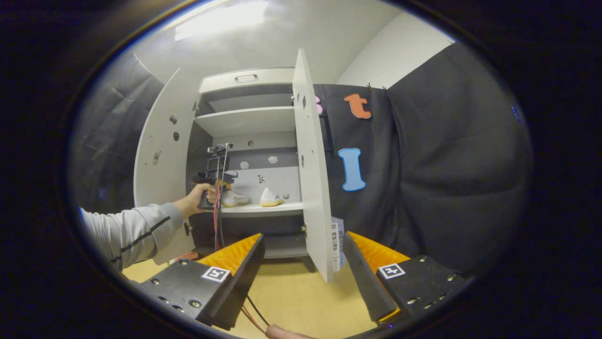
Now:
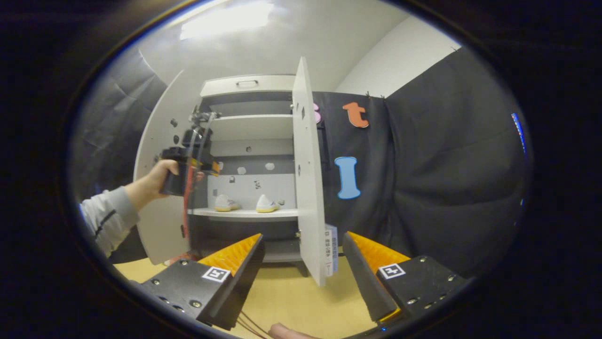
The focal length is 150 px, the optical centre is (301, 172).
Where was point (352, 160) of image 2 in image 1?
[356, 151]
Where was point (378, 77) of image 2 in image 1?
[378, 70]
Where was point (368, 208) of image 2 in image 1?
[374, 200]
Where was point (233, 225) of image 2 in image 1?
[237, 221]
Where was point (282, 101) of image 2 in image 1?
[283, 94]
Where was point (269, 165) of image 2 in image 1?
[272, 158]
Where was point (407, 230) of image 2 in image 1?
[414, 223]
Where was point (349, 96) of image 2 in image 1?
[350, 88]
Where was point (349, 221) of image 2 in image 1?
[355, 213]
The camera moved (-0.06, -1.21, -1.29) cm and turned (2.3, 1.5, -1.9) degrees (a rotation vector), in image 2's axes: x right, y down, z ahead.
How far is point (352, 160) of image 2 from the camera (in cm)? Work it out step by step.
In image 1: (356, 151)
Lens distortion: small
Without the rotation = (356, 151) rotated by (-2.3, -1.5, 1.9) degrees = (352, 159)
Disparity in y = 159 - 160 = -1 px, too small to triangulate
Depth ≈ 99.0 cm
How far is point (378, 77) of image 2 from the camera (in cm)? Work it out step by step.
In image 1: (378, 70)
Lens distortion: too large to triangulate
Depth ≈ 117.5 cm
